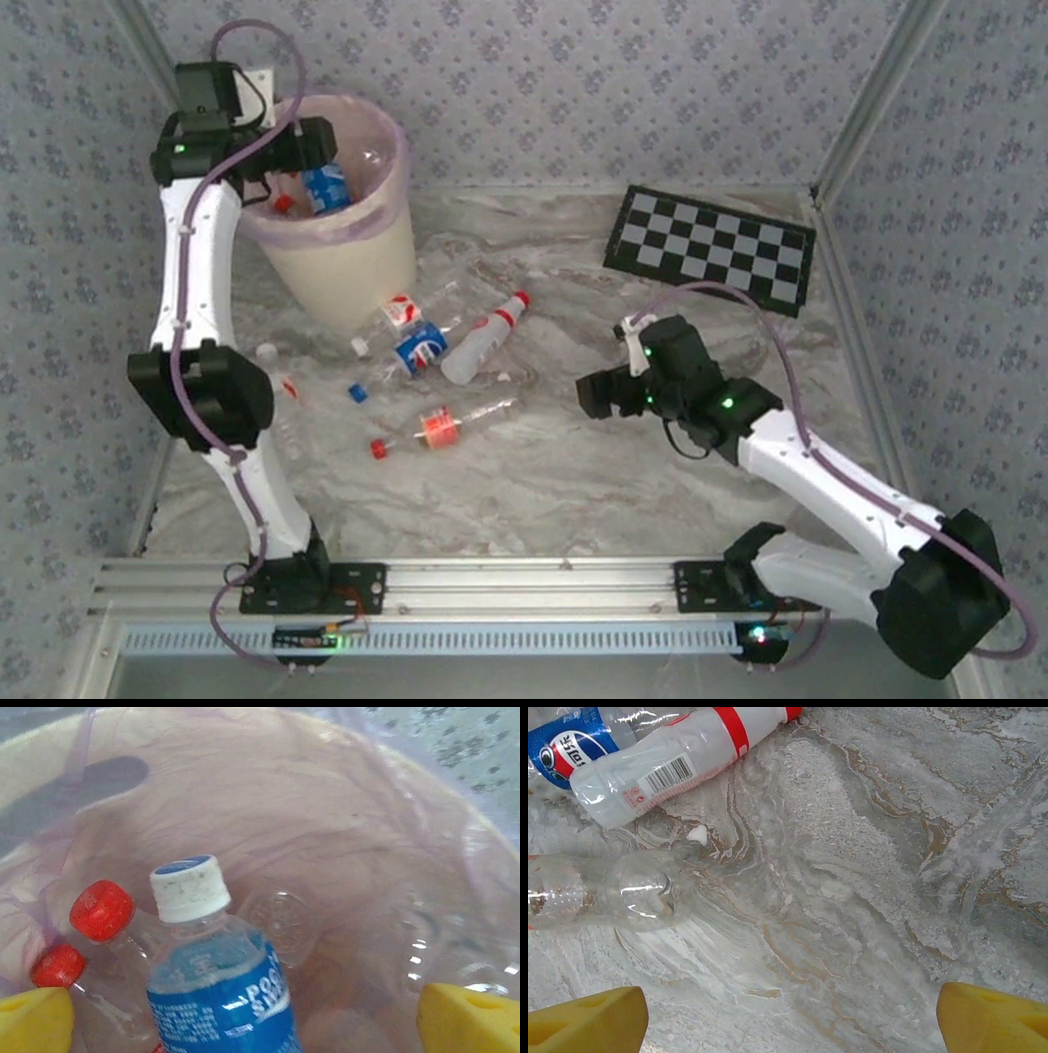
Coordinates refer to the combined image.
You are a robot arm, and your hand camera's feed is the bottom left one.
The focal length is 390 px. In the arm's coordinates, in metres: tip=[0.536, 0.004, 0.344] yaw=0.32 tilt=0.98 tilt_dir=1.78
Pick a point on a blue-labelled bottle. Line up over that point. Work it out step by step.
Blue-labelled bottle: at (222, 1010)
Spot straight below the gripper: (214, 1036)
Error right in the image ~ 0.002 m
Error up in the image ~ 0.009 m
Image right, in the arm's axes = (cos(yaw), sin(yaw)) = (cos(0.32), sin(0.32)) = (0.949, 0.315)
Image up, in the arm's axes = (-sin(yaw), cos(yaw)) = (-0.315, 0.949)
Move = error right * image right + error up * image up = 0.002 * (0.949, 0.315) + 0.009 * (-0.315, 0.949) = (-0.001, 0.009) m
Goal = tip + move = (0.536, 0.004) + (-0.001, 0.009) = (0.535, 0.013) m
Length of the move = sqrt((-0.001)**2 + 0.009**2) = 0.009 m
Lined up to begin with (within 0.02 m)? 0.009 < 0.02, so yes
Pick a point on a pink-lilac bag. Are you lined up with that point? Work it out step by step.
Pink-lilac bag: at (331, 822)
Spot straight below the gripper: (214, 1036)
Error right in the image ~ 0.062 m
Error up in the image ~ 0.111 m
Image right, in the arm's axes = (cos(yaw), sin(yaw)) = (cos(0.32), sin(0.32)) = (0.949, 0.315)
Image up, in the arm's axes = (-sin(yaw), cos(yaw)) = (-0.315, 0.949)
Move = error right * image right + error up * image up = 0.062 * (0.949, 0.315) + 0.111 * (-0.315, 0.949) = (0.024, 0.125) m
Goal = tip + move = (0.536, 0.004) + (0.024, 0.125) = (0.560, 0.129) m
Length of the move = sqrt(0.024**2 + 0.125**2) = 0.127 m
Lined up (within 0.02 m)? 0.127 >= 0.02, so no
